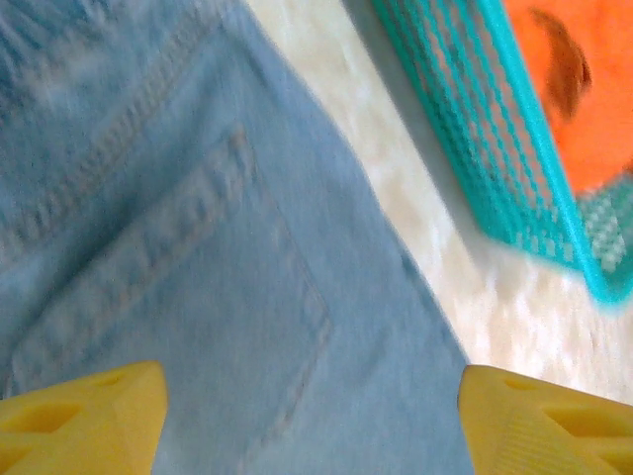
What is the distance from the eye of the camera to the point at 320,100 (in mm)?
265

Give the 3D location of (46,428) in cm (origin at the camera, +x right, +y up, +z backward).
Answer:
(-4.9, -3.5, -7.1)

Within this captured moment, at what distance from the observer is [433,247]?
1.054ft

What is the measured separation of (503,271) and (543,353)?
0.114 metres

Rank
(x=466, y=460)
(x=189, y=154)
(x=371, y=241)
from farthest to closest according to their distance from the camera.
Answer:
(x=466, y=460), (x=371, y=241), (x=189, y=154)

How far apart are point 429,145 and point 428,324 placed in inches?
5.63

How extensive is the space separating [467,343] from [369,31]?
0.271 meters

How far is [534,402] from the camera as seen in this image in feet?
0.234

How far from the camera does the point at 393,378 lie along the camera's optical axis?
30.6cm

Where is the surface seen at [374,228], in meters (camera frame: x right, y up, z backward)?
(0.045, 0.009, -0.271)

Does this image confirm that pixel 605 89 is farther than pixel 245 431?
Yes

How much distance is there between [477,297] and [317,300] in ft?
0.573

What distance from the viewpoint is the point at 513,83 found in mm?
202

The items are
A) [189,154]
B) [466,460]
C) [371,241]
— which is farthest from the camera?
[466,460]

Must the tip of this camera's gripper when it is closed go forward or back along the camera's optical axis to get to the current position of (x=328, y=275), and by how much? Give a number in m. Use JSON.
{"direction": "forward", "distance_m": 0.163}

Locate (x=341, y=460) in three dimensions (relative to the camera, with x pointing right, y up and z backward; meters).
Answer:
(0.023, -0.162, -0.284)

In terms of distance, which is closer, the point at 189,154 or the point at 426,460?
the point at 189,154

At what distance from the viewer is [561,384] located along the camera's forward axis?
421 mm

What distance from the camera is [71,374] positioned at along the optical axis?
0.184m

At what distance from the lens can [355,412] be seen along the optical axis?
292mm

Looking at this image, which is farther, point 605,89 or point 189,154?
point 605,89

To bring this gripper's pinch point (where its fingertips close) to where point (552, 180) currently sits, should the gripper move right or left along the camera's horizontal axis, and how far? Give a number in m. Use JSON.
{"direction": "right", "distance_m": 0.138}

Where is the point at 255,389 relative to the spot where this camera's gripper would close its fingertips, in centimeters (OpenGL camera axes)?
(-3.4, -5.6, -14.3)

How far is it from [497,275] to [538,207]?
124mm

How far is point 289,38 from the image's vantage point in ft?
0.827

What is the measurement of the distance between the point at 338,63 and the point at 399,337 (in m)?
0.204

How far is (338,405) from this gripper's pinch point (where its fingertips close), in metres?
0.208
